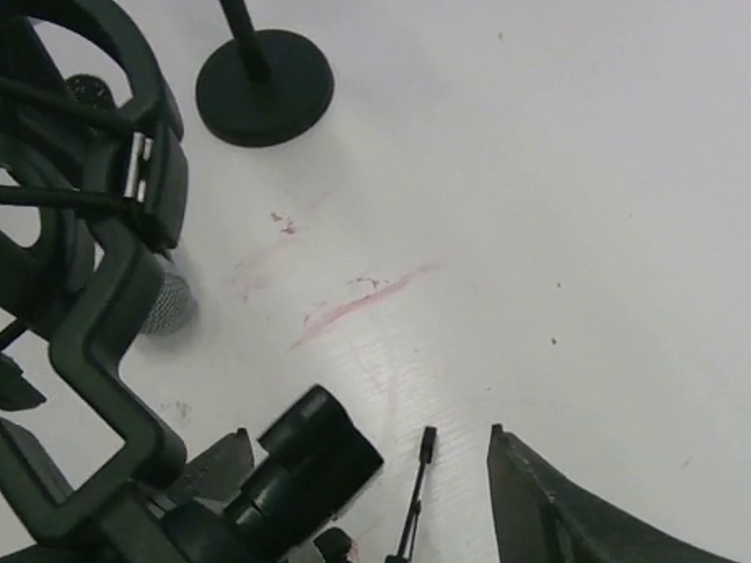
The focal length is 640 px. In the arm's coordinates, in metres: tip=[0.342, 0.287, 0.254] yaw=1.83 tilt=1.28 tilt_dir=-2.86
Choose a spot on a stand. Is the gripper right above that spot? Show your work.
Stand: pixel (267, 83)
Where the gripper would land: (415, 561)
Gap right in the picture ≈ -0.107 m
Gap up in the picture ≈ 0.355 m
Picture right, in the arm's axes = (cos(yaw), sin(yaw)) = (cos(1.83), sin(1.83)) = (-0.256, 0.967)
Picture up, in the arm's axes = (-sin(yaw), cos(yaw)) = (-0.967, -0.256)
Move = gap right × picture right + gap up × picture up = -0.107 × (-0.256, 0.967) + 0.355 × (-0.967, -0.256) = (-0.316, -0.194) m
Target = tip + move = (0.342, 0.287) + (-0.316, -0.194) = (0.026, 0.093) m
Distance to move = √((-0.316)² + (-0.194)²) = 0.371 m
Lined up (within 0.02 m)? 0.371 ≥ 0.02, so no
